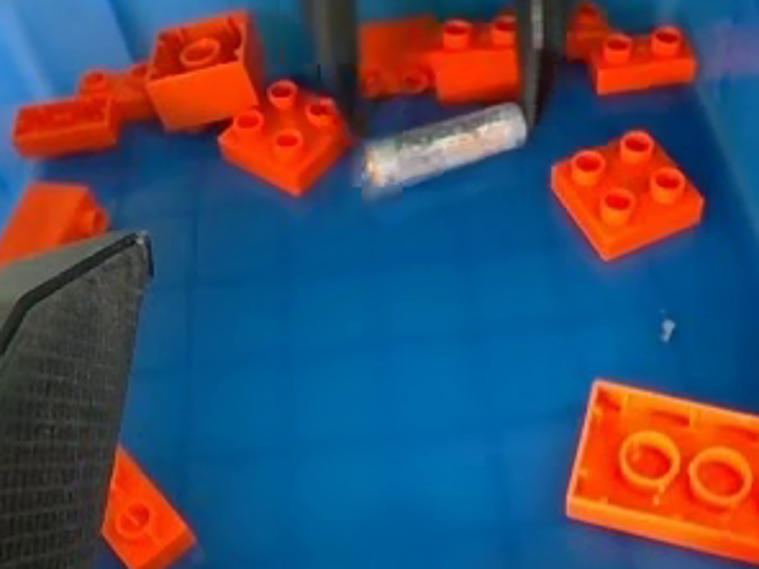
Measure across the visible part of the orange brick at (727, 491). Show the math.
Actual size ≈ 3.0 cm
Opposite edges: (714, 551), (745, 414)
Size in pixels = √((745 - 714)² + (551 - 414)²) = 140 px
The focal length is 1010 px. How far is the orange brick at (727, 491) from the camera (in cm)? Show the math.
Depth = focal length · actual size / size in pixels = 1010 · 3.0 / 140 = 21.6 cm
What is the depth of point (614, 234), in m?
0.254
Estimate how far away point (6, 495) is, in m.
0.067
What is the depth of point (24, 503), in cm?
6.9
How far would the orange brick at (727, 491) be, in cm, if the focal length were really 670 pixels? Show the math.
Depth = focal length · actual size / size in pixels = 670 · 3.0 / 140 = 14.4 cm
